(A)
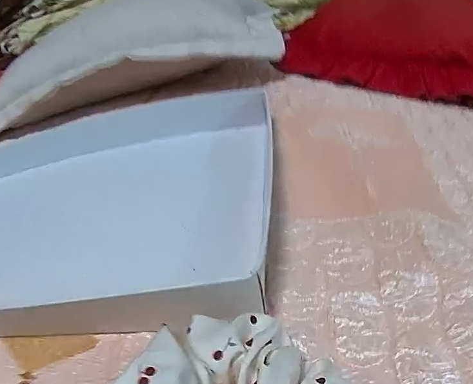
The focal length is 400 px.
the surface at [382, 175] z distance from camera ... 26 cm
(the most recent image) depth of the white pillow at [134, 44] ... 39 cm
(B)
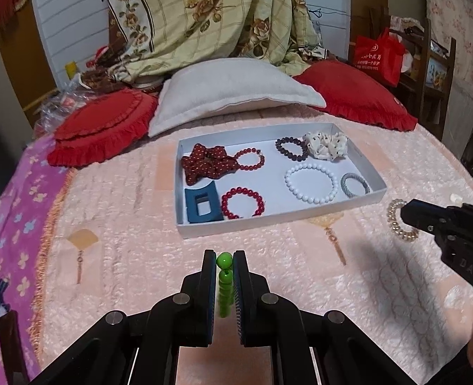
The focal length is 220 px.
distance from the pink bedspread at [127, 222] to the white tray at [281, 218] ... 24 cm
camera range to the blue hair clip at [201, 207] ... 31 cm
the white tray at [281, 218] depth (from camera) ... 29 cm
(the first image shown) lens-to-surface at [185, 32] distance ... 39 cm
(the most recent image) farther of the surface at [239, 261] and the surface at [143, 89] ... the surface at [143, 89]
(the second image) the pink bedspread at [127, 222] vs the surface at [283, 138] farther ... the surface at [283, 138]
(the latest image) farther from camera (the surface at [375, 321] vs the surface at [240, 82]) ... the surface at [240, 82]
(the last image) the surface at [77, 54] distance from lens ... 75 cm
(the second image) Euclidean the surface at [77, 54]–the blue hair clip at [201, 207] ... 119 cm
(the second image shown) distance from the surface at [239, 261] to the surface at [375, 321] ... 22 cm
